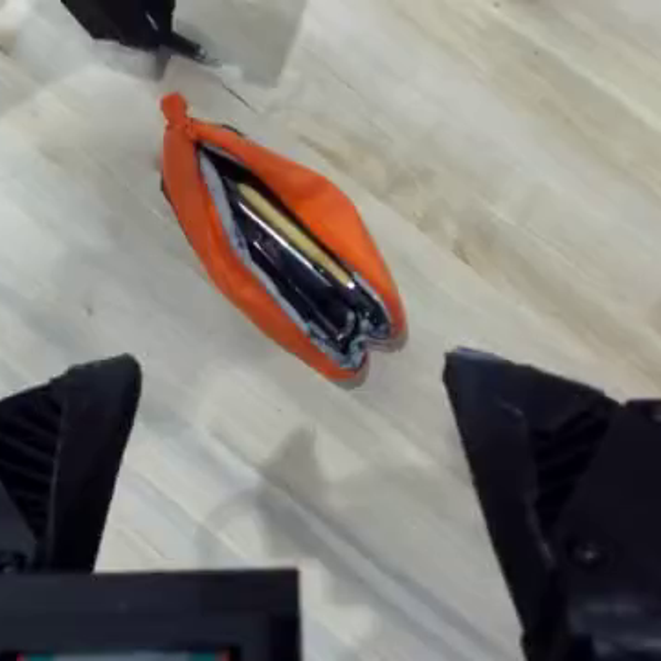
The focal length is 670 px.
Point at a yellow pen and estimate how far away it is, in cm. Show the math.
Position in the image: (296, 234)
Endpoints: (237, 183), (354, 286)
Size in pixels = sqrt((354 - 237)^2 + (286 - 183)^2) = 156 px
Physical size ≈ 11.0 cm
Depth = focal length * physical size / size in pixels = 670 * 11.0 / 156 = 47.2 cm
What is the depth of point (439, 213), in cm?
53.2
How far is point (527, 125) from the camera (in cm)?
53.9
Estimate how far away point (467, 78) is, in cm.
54.7
